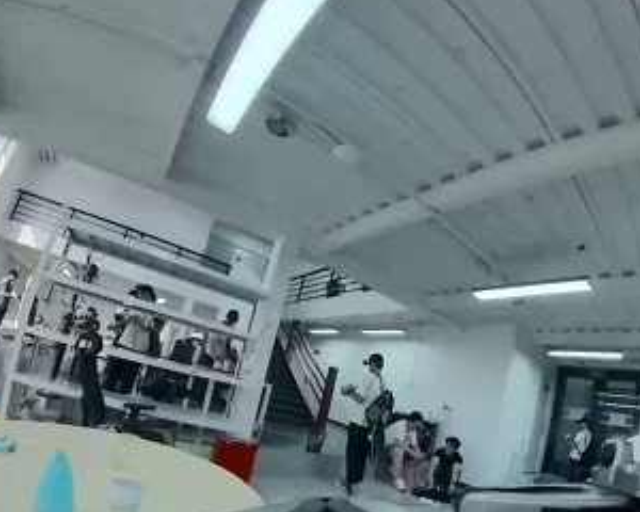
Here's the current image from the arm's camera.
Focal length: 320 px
Input: From this vantage point, how far off is pixel <276, 184> (feet)? Round it.
Output: 10ft.
Input: From this vantage point, how far off is pixel <152, 259> (feet)? Round it.
Output: 9ft.
Input: From this vantage point, how far off is pixel <423, 203> (feet)? Round it.
Output: 9ft.
